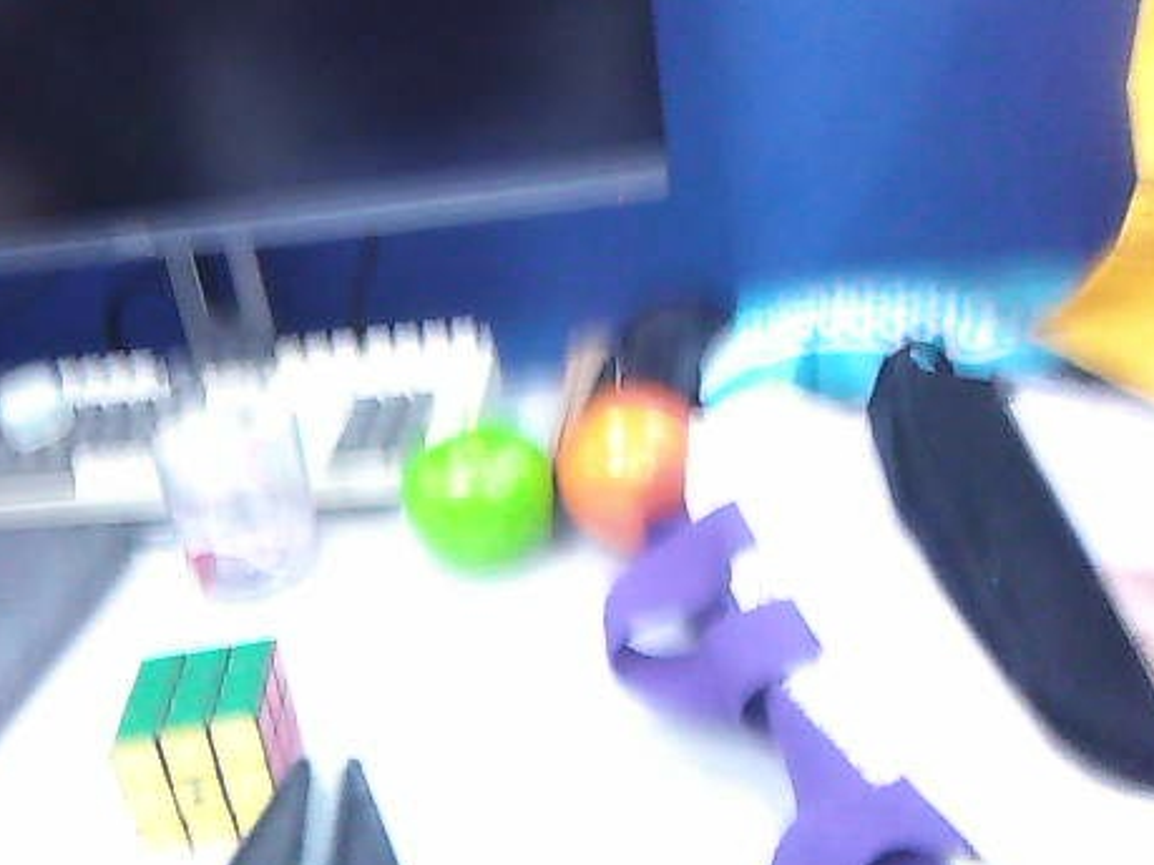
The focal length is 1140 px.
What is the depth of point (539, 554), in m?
0.59
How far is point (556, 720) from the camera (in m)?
0.48
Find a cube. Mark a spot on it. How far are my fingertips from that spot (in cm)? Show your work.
Where the fingertips would meet: at (324, 778), depth ≈ 9.6 cm
Cube: at (207, 738), depth ≈ 42.2 cm
Forward = object depth − fingertip depth = 42.2 − 9.6 = 32.6 cm
Right of the fingertips ≈ -7.4 cm
Down from the fingertips ≈ 11.2 cm
Total distance = √(forward² + right² + down²) = √(32.6² + (-7.4)² + 11.2²) = 35.3 cm
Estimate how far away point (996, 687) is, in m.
0.38
